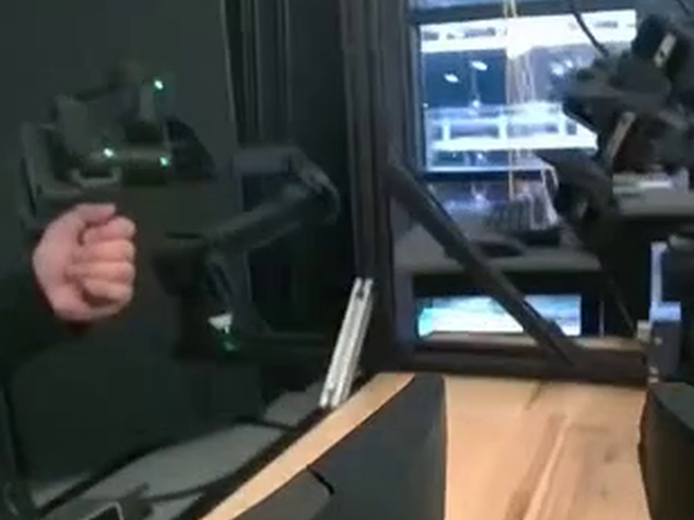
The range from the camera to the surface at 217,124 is 2698 mm.
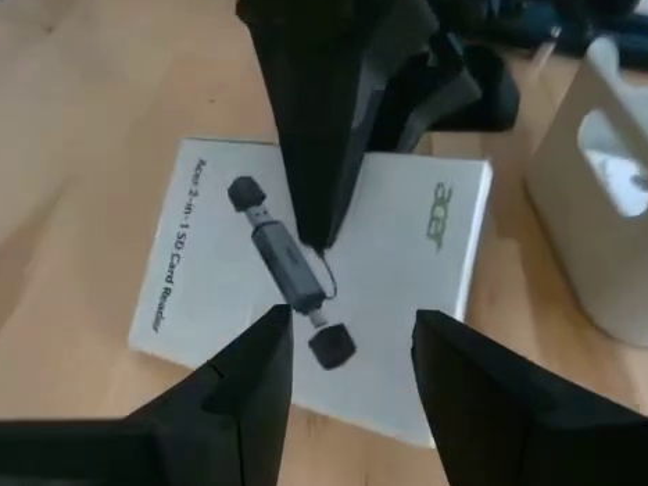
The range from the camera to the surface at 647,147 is 178 mm.
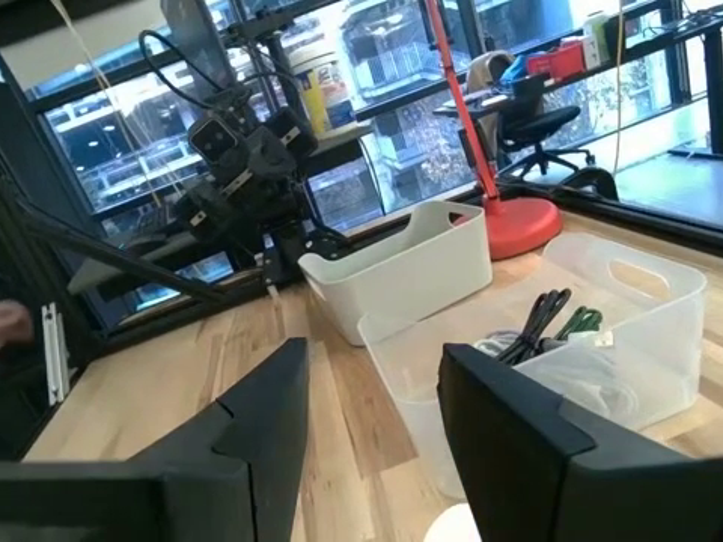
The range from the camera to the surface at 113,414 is 545 mm.
